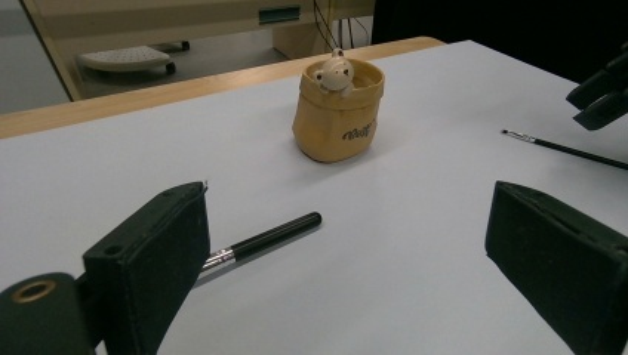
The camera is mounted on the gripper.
Operator: Between the small tan pouch-shaped ceramic cup at x=338, y=111 and the silver ferrule at x=219, y=258, what's closest to the camera?
a) the silver ferrule
b) the small tan pouch-shaped ceramic cup
Robot: a
Operator: To pick up the small tan pouch-shaped ceramic cup at x=338, y=111, how wide is it across?
a) 134 mm
b) 75 mm
c) 237 mm
d) 42 mm
Robot: b
Operator: Measure the straight-line distance from the small tan pouch-shaped ceramic cup at x=338, y=111 to the silver ferrule at x=219, y=258.
a) 154 mm
b) 272 mm
Robot: a
